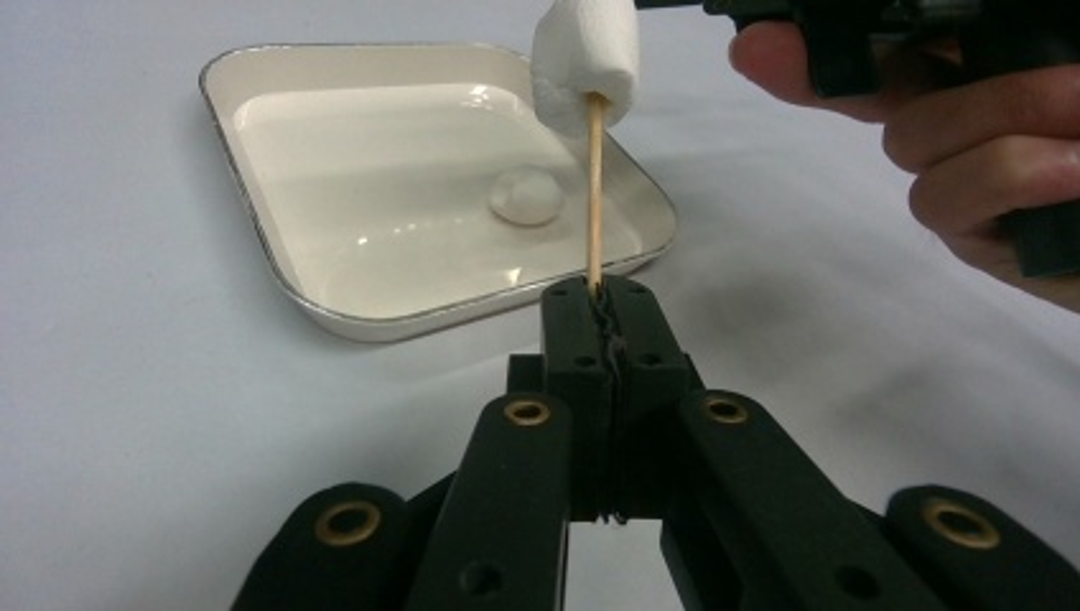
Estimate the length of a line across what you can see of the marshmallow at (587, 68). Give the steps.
Actual size ≈ 2.7 cm
Edge pixels: (533, 68), (638, 68)
Apparent size = 638 - 533 = 105 px
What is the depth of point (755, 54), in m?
0.154
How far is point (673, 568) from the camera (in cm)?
7.5
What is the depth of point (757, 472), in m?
0.061
